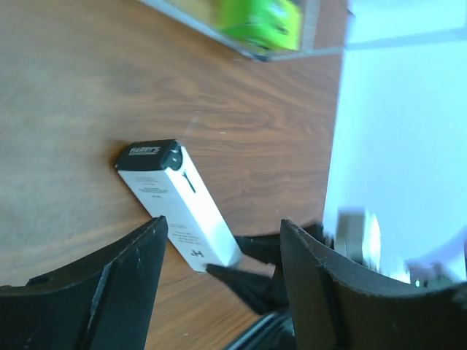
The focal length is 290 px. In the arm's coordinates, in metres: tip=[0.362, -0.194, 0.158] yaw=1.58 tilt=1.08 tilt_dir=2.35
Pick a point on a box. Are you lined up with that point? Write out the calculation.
Box: at (157, 170)
Spot straight below the gripper: (83, 186)
Error right in the image ~ 0.033 m
Error up in the image ~ 0.015 m
Image right, in the arm's axes = (cos(yaw), sin(yaw)) = (cos(1.58), sin(1.58)) = (-0.009, 1.000)
Image up, in the arm's axes = (-sin(yaw), cos(yaw)) = (-1.000, -0.009)
Move = error right * image right + error up * image up = 0.033 * (-0.009, 1.000) + 0.015 * (-1.000, -0.009) = (-0.015, 0.033) m
New position = tip + move = (0.362, -0.194) + (-0.015, 0.033) = (0.347, -0.161) m
Length of the move = sqrt((-0.015)**2 + 0.033**2) = 0.036 m
Lined up (within 0.02 m)? 0.036 >= 0.02, so no
